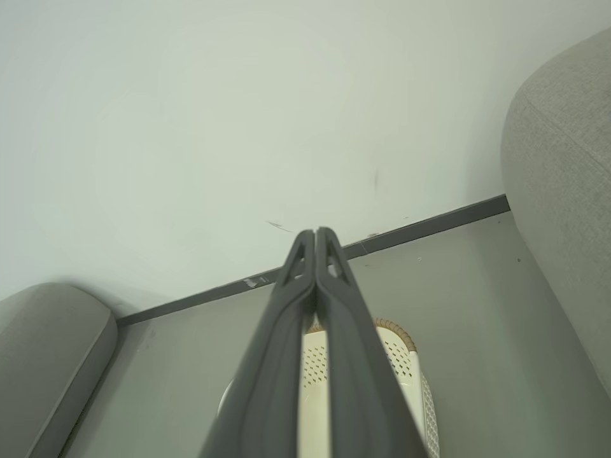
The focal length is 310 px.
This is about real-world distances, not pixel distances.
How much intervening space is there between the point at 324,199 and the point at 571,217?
457 millimetres

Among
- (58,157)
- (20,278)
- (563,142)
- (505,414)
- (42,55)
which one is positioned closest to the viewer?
(563,142)

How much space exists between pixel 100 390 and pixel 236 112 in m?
1.00

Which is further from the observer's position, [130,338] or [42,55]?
[130,338]

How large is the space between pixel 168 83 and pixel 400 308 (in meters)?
0.60

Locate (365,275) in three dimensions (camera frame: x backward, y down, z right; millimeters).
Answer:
(-732, 107, 140)

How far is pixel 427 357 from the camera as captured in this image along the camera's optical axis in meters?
0.54

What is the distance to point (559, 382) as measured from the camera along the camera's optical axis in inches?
16.46

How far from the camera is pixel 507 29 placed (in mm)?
435

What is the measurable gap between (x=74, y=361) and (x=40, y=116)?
2.130 ft

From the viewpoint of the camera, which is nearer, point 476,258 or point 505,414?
point 505,414

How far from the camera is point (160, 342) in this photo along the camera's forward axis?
1.00m

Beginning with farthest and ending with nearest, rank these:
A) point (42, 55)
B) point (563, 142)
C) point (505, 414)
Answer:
point (42, 55)
point (505, 414)
point (563, 142)

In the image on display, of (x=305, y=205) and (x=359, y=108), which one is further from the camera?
(x=305, y=205)

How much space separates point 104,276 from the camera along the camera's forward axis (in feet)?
3.23

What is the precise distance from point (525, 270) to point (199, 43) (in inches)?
26.13

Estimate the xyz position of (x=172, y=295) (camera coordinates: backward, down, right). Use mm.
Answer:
(-1015, 215, -431)

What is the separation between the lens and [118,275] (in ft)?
3.18

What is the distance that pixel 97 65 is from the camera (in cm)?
52.9

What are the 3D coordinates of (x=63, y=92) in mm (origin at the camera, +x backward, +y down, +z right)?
(-571, -258, -457)

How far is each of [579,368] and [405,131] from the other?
431 millimetres

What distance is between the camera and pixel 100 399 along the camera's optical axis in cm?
96.2

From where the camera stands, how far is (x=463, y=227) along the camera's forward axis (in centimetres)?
67.9
